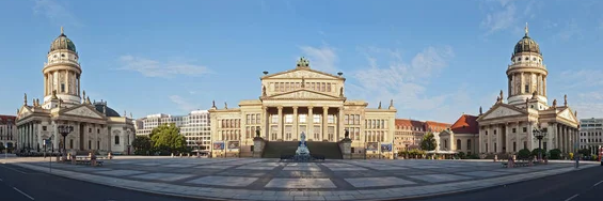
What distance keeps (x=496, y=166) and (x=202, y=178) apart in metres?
34.0

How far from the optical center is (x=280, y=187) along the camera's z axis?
20412mm

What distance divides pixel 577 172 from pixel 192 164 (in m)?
37.0

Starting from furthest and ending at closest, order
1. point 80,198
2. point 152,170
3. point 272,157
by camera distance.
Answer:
point 272,157, point 152,170, point 80,198

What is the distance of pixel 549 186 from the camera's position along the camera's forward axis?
2266 cm

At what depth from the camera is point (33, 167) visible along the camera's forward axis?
3973 centimetres

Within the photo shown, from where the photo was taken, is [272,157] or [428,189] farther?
[272,157]

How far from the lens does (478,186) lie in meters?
21.6

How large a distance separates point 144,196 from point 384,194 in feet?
34.2

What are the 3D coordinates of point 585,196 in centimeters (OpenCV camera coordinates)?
(1264, 426, 1832)

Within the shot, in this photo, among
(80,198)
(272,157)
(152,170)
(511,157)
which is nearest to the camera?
(80,198)

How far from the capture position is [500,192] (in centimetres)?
1937

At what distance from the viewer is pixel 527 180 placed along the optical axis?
26.7m

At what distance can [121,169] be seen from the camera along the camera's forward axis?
34018 millimetres

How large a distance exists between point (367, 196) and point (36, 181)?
19860mm

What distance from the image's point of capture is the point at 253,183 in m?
22.4

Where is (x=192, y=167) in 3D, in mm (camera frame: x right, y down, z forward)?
(-9990, 6135, 37632)

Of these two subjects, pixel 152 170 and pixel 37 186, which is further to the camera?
pixel 152 170

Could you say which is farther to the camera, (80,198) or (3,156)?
(3,156)

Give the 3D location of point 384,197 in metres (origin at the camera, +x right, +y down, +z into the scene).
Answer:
(3.46, 4.02, 17.09)

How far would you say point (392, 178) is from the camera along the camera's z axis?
2606cm

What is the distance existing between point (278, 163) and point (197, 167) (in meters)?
12.2

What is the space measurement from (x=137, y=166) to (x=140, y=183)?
18.6 meters
